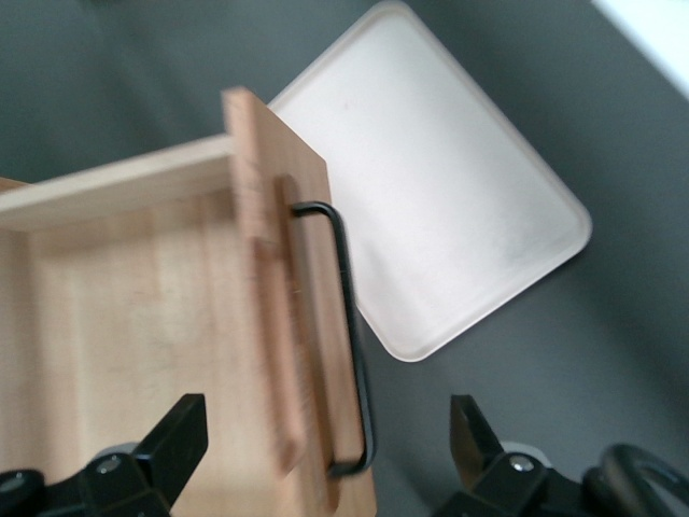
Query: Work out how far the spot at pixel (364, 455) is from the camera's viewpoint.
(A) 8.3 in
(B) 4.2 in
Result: (A)
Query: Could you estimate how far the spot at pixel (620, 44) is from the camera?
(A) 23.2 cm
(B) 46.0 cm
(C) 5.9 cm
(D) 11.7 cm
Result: (B)
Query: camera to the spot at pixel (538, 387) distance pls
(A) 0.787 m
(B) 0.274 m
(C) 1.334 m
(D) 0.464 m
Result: (D)
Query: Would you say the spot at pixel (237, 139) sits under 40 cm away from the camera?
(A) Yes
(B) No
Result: (A)
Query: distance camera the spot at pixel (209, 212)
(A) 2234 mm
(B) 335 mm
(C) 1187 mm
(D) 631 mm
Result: (B)
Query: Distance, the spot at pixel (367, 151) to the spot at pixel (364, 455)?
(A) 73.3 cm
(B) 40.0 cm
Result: (B)
